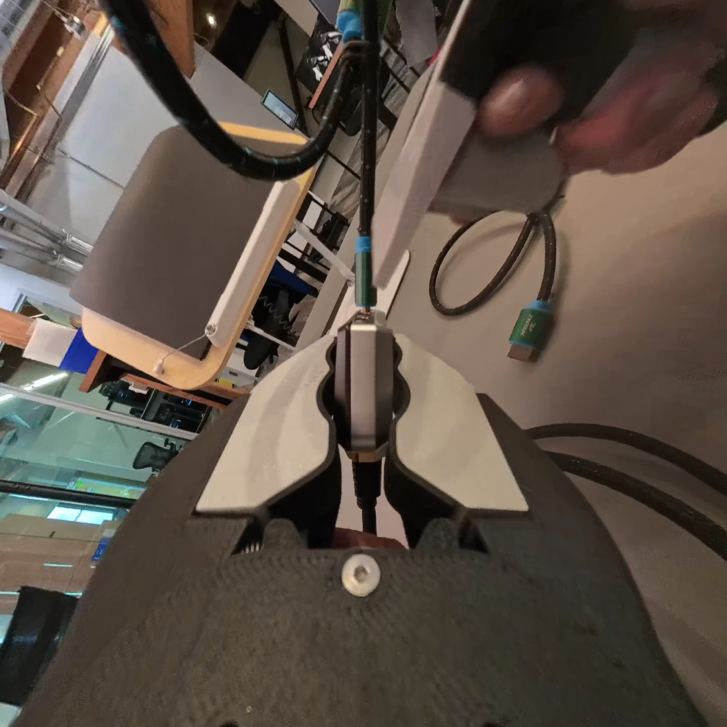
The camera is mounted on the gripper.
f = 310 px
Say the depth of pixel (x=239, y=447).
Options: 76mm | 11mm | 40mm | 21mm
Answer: 76mm
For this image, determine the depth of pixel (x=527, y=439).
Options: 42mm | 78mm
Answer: 78mm
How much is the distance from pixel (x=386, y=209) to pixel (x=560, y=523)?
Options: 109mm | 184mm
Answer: 109mm
